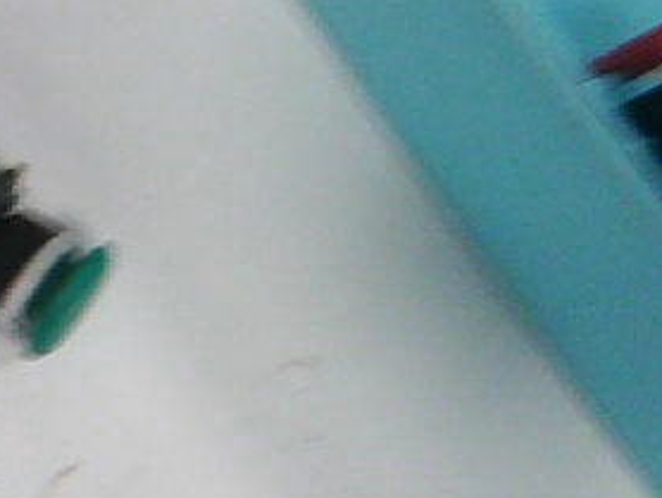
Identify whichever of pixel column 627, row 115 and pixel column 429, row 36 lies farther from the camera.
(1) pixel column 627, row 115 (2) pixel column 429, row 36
1
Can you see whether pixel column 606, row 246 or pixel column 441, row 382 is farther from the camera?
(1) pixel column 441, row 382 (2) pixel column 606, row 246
1
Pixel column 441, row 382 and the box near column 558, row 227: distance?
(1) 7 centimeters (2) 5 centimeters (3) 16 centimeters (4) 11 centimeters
1
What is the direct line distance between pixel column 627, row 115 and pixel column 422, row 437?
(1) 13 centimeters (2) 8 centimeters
1
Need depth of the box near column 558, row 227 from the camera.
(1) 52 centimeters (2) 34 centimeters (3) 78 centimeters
2
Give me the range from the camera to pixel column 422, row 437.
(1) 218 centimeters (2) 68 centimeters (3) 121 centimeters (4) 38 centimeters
4
